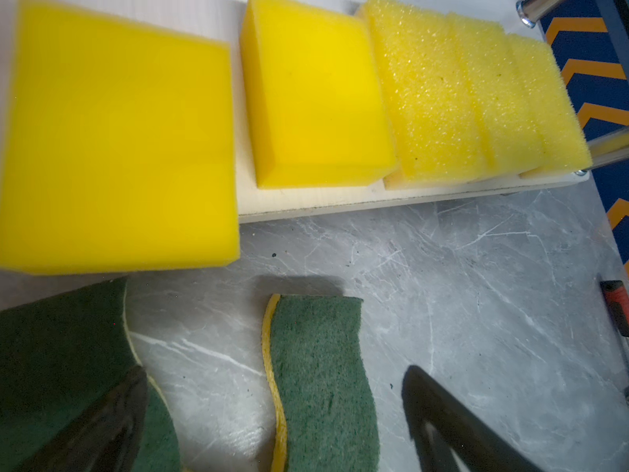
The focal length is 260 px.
In the wrist camera frame, the gripper points at the green sponge at (x=326, y=418) by going down.
In the gripper's forward direction, the gap from the tips to the green sponge at (x=326, y=418) measures 3.9 cm.
To be in line with the green sponge at (x=326, y=418), the fingertips should slide 3.3 cm to the right.
